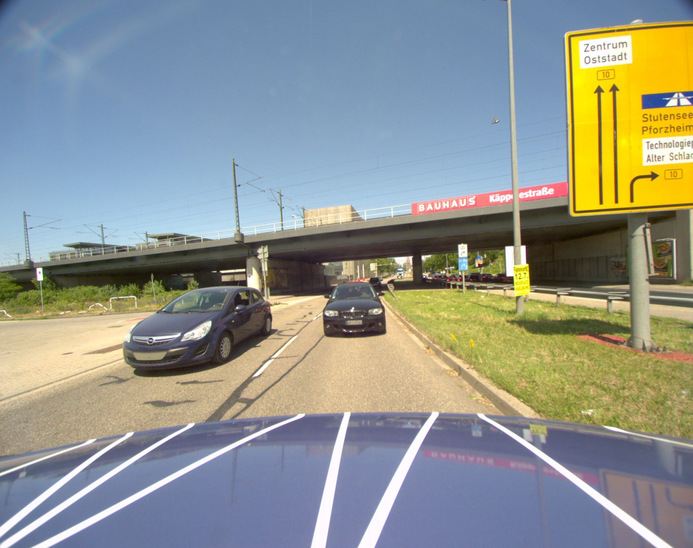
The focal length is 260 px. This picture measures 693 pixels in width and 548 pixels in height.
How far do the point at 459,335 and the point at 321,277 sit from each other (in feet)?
158

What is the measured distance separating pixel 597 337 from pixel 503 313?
3.61 metres

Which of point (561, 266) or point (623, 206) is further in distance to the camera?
point (561, 266)

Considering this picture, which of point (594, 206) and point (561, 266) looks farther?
point (561, 266)

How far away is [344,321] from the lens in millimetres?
6927

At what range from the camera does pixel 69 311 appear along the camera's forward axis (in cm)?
2154

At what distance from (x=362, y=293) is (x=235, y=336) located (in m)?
4.41

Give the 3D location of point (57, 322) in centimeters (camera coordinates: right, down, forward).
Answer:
(-1805, 301, 1625)

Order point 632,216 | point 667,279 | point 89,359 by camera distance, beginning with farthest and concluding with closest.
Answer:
point 667,279 > point 89,359 > point 632,216

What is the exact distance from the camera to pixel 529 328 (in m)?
6.95

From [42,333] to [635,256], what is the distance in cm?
3784

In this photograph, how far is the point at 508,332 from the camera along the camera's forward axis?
6436 mm

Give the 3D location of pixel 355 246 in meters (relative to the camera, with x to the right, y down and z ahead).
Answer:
(0.89, -2.82, 27.17)

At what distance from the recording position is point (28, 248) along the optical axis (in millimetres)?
42596

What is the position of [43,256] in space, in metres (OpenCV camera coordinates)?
(-49.24, -2.76, 42.64)

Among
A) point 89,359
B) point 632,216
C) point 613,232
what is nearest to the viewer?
point 632,216

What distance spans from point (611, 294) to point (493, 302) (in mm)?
10769

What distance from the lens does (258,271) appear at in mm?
30298

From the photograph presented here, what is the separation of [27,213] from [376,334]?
213 feet

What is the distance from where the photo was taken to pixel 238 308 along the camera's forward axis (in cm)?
647

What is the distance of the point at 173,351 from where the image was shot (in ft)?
13.8

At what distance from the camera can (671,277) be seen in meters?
17.8

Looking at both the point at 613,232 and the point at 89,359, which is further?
the point at 613,232
